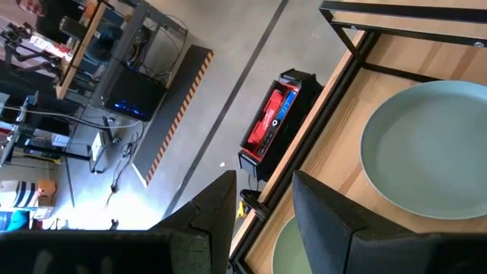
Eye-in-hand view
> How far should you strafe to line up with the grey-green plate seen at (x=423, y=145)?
Right 9.7 in
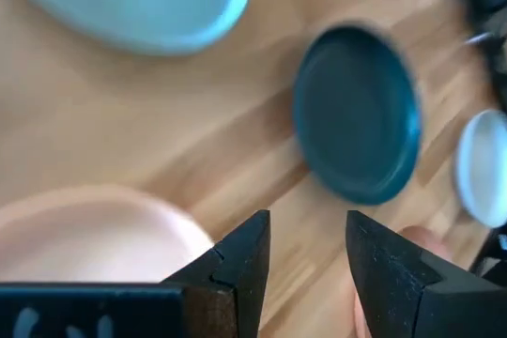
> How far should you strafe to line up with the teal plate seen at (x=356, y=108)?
Right 2.8 in
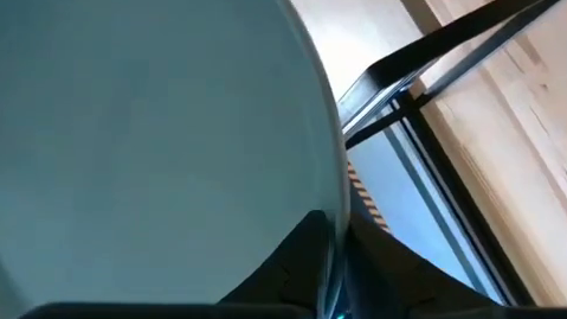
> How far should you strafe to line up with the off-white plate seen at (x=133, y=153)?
Left 2.9 in
